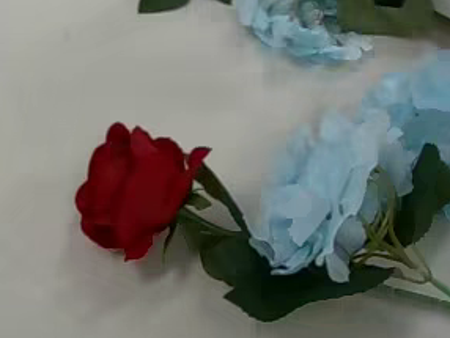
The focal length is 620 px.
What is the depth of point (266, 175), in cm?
47.2
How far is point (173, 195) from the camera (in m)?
0.382
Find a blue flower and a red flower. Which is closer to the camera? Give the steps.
Blue flower: at (310, 24), depth ≈ 59.0 cm
Red flower: at (128, 192), depth ≈ 36.6 cm
Depths: 36.6 < 59.0
Answer: red flower
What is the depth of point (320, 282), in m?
0.346
